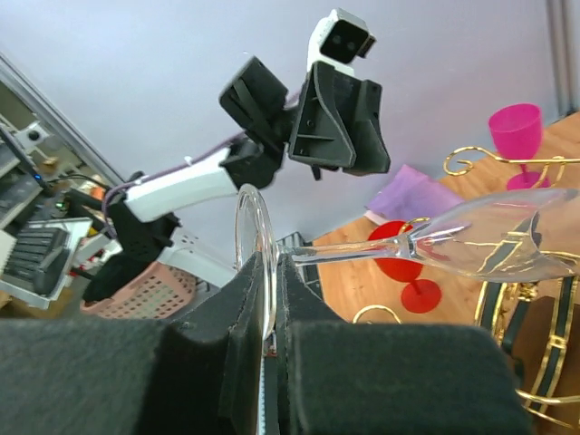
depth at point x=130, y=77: 751 mm
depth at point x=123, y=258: 1009 mm
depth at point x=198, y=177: 500 mm
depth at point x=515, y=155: 646 mm
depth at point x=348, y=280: 786 mm
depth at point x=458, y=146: 886 mm
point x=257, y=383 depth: 98 mm
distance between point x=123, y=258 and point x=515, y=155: 992 mm
